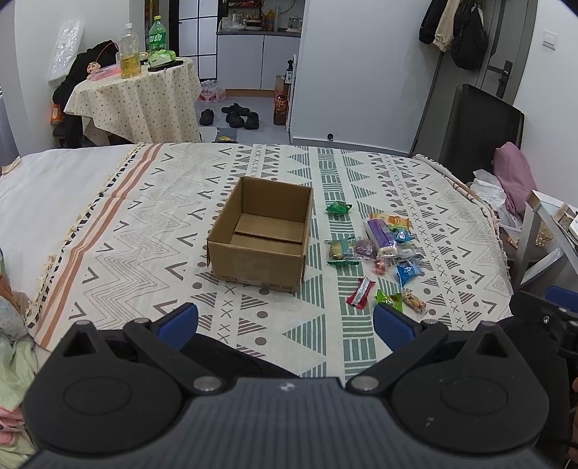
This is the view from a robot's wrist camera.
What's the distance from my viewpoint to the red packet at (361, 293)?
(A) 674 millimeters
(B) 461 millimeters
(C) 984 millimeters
B
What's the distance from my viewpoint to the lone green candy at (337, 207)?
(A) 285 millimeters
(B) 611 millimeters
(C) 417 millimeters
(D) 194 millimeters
B
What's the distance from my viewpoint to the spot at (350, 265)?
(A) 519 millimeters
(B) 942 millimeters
A
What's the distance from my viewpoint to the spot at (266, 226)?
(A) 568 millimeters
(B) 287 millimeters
A
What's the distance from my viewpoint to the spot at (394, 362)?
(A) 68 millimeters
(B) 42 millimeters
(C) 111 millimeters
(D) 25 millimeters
A
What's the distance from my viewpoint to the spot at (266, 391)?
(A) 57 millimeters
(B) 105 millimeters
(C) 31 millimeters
A
